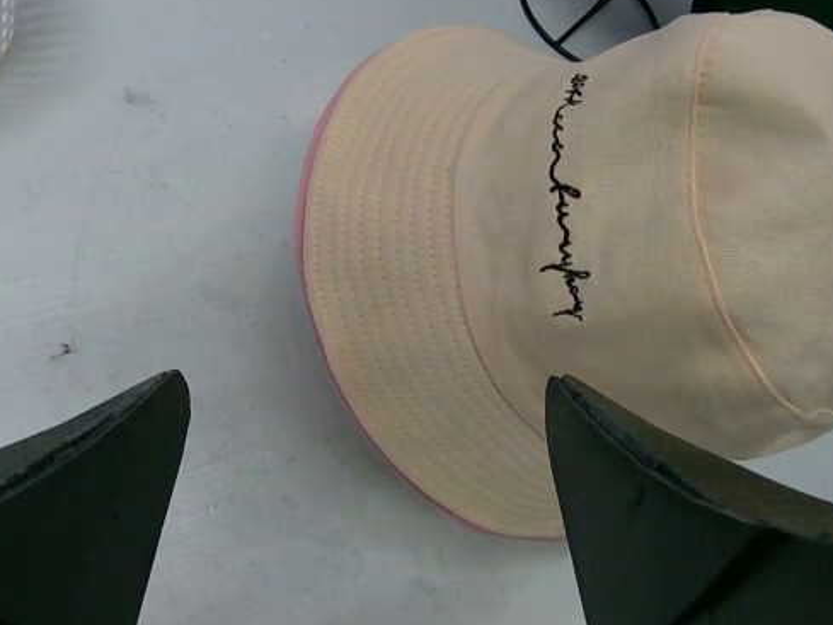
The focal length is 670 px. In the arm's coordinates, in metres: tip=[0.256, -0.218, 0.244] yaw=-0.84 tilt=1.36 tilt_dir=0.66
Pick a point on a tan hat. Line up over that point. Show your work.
Tan hat: at (668, 234)
Where the gripper would land: (245, 527)
Gap right in the image ≈ 0.096 m
Gap up in the image ≈ 0.063 m
Image right, in the arm's axes = (cos(yaw), sin(yaw)) = (cos(-0.84), sin(-0.84)) = (0.667, -0.745)
Image up, in the arm's axes = (-sin(yaw), cos(yaw)) = (0.745, 0.667)
Move = gap right · image right + gap up · image up = 0.096 · (0.667, -0.745) + 0.063 · (0.745, 0.667) = (0.111, -0.029) m
New position = tip + move = (0.256, -0.218) + (0.111, -0.029) = (0.367, -0.247) m
Distance to move = √(0.111² + (-0.029)²) = 0.115 m
Lined up to begin with (within 0.02 m)? 0.115 ≥ 0.02, so no
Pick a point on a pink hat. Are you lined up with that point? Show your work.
Pink hat: at (307, 242)
Where the gripper would land: (245, 527)
Gap right in the image ≈ -0.002 m
Gap up in the image ≈ 0.093 m
Image right, in the arm's axes = (cos(yaw), sin(yaw)) = (cos(-0.84), sin(-0.84)) = (0.667, -0.745)
Image up, in the arm's axes = (-sin(yaw), cos(yaw)) = (0.745, 0.667)
Move = gap right · image right + gap up · image up = -0.002 · (0.667, -0.745) + 0.093 · (0.745, 0.667) = (0.068, 0.064) m
New position = tip + move = (0.256, -0.218) + (0.068, 0.064) = (0.324, -0.154) m
Distance to move = √(0.068² + 0.064²) = 0.093 m
Lined up (within 0.02 m)? 0.093 ≥ 0.02, so no
